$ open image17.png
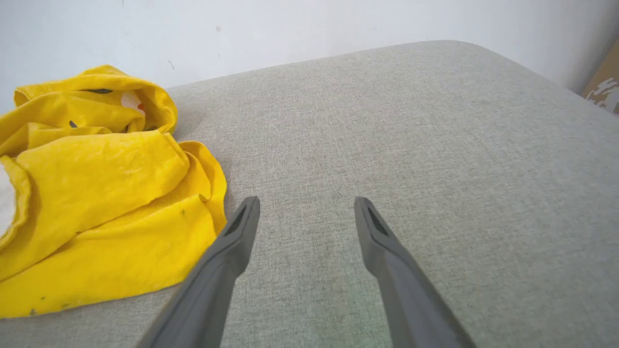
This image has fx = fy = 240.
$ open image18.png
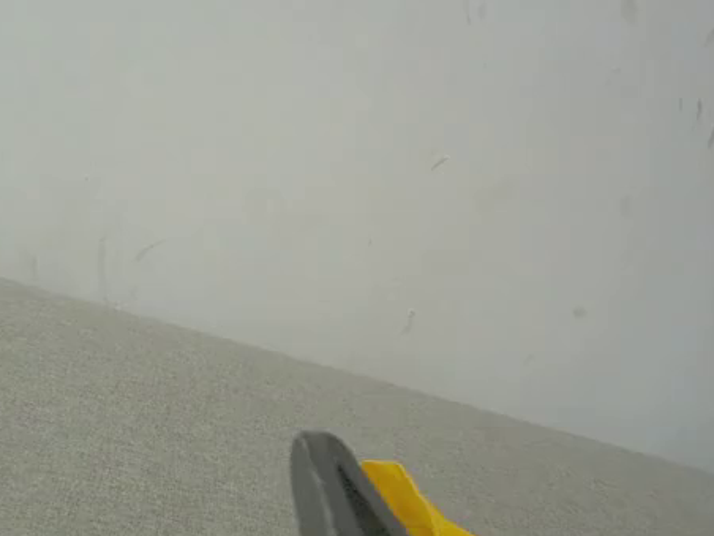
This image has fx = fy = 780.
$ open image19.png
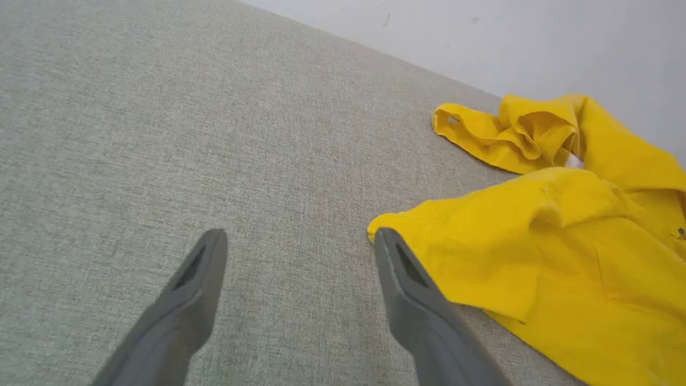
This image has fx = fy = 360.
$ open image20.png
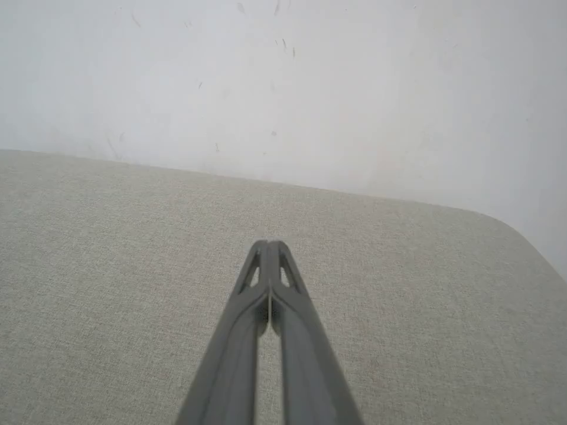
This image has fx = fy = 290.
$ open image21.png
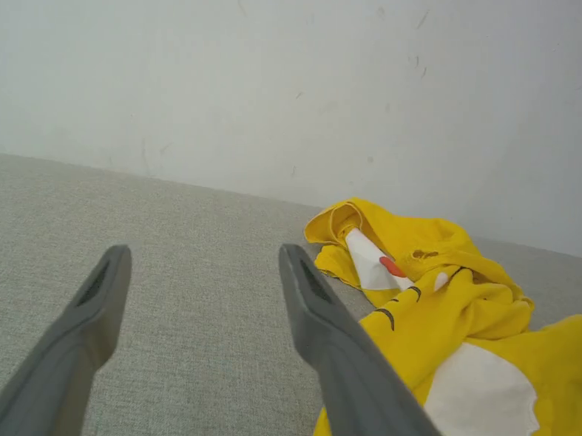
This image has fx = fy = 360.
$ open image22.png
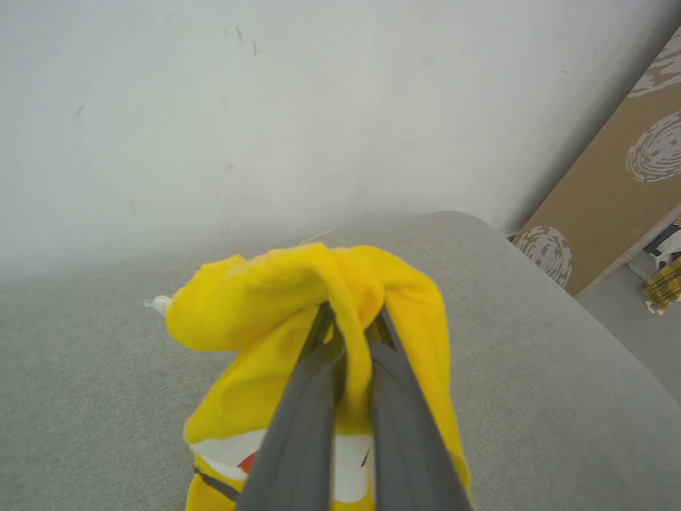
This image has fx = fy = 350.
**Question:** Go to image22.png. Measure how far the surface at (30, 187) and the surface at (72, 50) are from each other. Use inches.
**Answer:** 6.1

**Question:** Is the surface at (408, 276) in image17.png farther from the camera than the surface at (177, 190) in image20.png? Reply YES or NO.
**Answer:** NO

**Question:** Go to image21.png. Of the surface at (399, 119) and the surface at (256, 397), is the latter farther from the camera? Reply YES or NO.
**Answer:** NO

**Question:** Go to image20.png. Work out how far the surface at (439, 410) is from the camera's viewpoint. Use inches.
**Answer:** 8.6

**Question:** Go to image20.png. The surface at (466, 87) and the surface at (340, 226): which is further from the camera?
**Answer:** surface at (466, 87)

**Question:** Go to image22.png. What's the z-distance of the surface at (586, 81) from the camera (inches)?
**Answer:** 27.0

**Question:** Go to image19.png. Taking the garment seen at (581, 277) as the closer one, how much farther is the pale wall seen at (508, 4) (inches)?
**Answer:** 12.8

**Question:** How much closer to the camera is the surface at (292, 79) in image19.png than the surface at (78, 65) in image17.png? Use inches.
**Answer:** 8.4

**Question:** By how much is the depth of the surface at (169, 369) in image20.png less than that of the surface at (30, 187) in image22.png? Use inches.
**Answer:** 6.0

